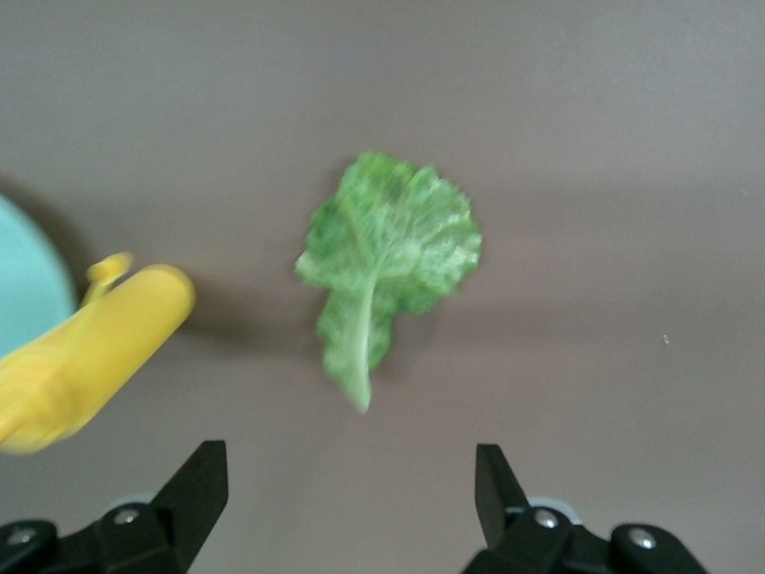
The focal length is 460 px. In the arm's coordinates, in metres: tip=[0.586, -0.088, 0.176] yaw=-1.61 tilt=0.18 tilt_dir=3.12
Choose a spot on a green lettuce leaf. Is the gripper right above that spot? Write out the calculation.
Green lettuce leaf: at (395, 242)
Going straight down, the gripper lands at: (366, 305)
Gap right in the picture ~ 0.019 m
Gap up in the picture ~ 0.043 m
Picture right, in the arm's axes = (cos(yaw), sin(yaw)) = (cos(-1.61), sin(-1.61)) = (-0.039, -0.999)
Picture up, in the arm's axes = (-sin(yaw), cos(yaw)) = (0.999, -0.039)
Move = gap right * picture right + gap up * picture up = 0.019 * (-0.039, -0.999) + 0.043 * (0.999, -0.039) = (0.042, -0.021) m
New position = tip + move = (0.586, -0.088) + (0.042, -0.021) = (0.628, -0.109) m
Length of the move = sqrt(0.042**2 + (-0.021)**2) = 0.047 m
Lined up (within 0.02 m)? 0.047 >= 0.02, so no
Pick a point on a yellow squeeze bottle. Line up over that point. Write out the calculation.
Yellow squeeze bottle: at (60, 379)
Going straight down, the gripper lands at: (366, 305)
Gap right in the picture ~ -0.134 m
Gap up in the picture ~ 0.008 m (as if seen from straight overhead; perspective puts the point's pixel below the landing spot)
Picture right, in the arm's axes = (cos(yaw), sin(yaw)) = (cos(-1.61), sin(-1.61)) = (-0.039, -0.999)
Picture up, in the arm's axes = (-sin(yaw), cos(yaw)) = (0.999, -0.039)
Move = gap right * picture right + gap up * picture up = -0.134 * (-0.039, -0.999) + 0.008 * (0.999, -0.039) = (0.013, 0.134) m
New position = tip + move = (0.586, -0.088) + (0.013, 0.134) = (0.599, 0.046) m
Length of the move = sqrt(0.013**2 + 0.134**2) = 0.135 m
Lined up before the move (within 0.02 m)? 0.135 >= 0.02, so no
